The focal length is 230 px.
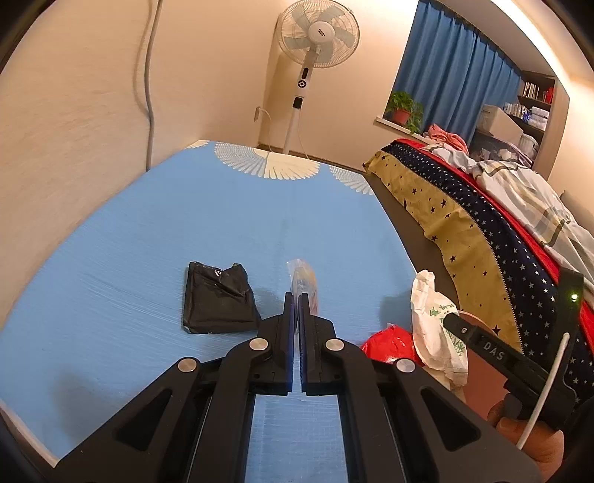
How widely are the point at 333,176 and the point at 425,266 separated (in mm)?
373

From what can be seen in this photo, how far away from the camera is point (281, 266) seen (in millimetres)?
259

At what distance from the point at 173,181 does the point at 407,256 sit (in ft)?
1.296

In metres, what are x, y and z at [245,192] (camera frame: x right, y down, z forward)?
(-0.088, -0.084, 0.373)

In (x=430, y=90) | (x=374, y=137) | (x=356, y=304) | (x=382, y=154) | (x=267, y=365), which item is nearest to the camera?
(x=267, y=365)

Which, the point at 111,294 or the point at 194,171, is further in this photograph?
the point at 194,171

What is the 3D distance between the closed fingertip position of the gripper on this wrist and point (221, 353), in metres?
0.086

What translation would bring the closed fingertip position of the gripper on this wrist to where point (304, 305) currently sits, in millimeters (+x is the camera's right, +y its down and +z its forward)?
(4, -4, -20)

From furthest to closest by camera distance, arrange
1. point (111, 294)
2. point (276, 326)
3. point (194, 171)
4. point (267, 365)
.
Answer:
point (194, 171) → point (111, 294) → point (276, 326) → point (267, 365)

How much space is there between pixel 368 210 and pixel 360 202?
0.109 ft

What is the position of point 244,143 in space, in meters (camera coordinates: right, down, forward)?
(-0.277, -0.516, 1.093)

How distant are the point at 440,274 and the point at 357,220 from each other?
1.090 ft

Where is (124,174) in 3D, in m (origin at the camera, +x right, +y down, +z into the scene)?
(-0.278, -0.109, 0.279)

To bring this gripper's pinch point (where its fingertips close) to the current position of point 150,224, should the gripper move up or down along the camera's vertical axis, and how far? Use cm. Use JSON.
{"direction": "up", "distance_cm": 5.8}

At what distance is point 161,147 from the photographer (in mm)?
364

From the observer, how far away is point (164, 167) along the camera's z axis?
364mm

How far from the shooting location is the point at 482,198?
422 millimetres

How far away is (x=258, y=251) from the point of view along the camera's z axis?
269mm

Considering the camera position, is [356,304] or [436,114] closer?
[356,304]

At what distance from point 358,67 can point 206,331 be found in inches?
63.45

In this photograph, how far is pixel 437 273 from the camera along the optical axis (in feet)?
1.762

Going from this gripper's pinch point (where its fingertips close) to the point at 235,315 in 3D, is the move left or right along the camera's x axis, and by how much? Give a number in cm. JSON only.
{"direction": "left", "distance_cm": 5.4}

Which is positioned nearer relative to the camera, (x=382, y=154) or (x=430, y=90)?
(x=382, y=154)

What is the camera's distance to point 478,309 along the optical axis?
1.173 feet

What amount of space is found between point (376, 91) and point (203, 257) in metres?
1.560

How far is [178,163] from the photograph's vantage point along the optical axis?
0.390 metres

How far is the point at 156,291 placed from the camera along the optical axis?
0.604 feet
